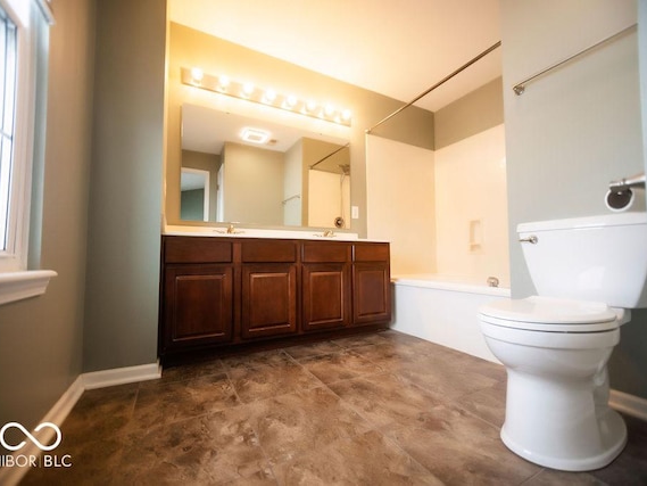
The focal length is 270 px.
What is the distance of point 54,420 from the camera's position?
3.35 ft

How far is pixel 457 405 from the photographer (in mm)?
1141

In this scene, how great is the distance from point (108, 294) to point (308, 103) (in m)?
2.16

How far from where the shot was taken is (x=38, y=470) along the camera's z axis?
817 millimetres

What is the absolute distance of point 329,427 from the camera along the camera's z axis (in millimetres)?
1017

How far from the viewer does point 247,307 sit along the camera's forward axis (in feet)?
5.81

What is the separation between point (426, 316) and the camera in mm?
2095

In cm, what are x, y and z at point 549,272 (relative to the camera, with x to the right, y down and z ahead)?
(101, 13, 115)

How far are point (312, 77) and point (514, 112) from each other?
1.81m

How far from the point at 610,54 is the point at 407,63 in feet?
5.12

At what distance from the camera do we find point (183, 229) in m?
1.98

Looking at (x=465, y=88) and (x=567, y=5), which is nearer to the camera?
(x=567, y=5)

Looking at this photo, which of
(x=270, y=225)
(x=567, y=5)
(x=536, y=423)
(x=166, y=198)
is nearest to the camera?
(x=536, y=423)

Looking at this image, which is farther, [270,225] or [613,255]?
[270,225]

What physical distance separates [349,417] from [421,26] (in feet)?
8.55

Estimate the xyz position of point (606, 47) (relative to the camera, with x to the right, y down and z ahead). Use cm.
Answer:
(128, -88, 116)

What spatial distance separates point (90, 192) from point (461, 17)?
104 inches

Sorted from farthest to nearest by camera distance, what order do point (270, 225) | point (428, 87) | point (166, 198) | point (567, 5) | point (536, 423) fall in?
point (428, 87), point (270, 225), point (166, 198), point (567, 5), point (536, 423)

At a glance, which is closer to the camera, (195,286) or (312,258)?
(195,286)

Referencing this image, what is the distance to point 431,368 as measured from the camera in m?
1.55

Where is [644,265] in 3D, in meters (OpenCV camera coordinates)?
(1.14, 0.08, 0.91)

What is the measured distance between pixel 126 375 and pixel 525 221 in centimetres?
224

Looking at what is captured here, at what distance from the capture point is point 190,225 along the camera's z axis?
2.02 m
